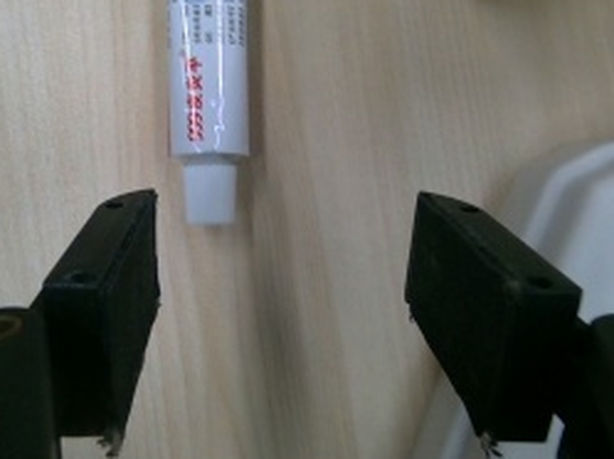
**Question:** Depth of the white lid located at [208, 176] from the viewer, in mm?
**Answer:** Measured from the camera, the white lid located at [208, 176] is 142 mm away.

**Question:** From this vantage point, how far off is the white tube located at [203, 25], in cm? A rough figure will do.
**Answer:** The estimated depth of the white tube located at [203, 25] from the camera is 14 cm.

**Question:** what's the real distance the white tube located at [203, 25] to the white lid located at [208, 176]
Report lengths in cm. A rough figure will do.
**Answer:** The straight-line distance between the white tube located at [203, 25] and the white lid located at [208, 176] is 4 cm.

